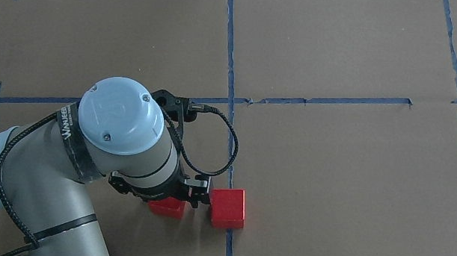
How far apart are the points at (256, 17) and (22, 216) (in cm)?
59.6
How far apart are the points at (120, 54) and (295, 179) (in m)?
0.385
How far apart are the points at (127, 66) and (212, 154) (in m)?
0.229
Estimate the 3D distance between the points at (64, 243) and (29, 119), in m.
0.438
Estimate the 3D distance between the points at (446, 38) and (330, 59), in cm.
21.5
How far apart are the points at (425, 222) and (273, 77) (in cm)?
35.0
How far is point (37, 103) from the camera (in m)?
0.893
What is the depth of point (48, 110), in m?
0.890
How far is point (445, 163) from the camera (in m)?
0.858
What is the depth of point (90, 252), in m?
0.529
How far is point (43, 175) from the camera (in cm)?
51.6
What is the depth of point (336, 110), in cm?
89.3
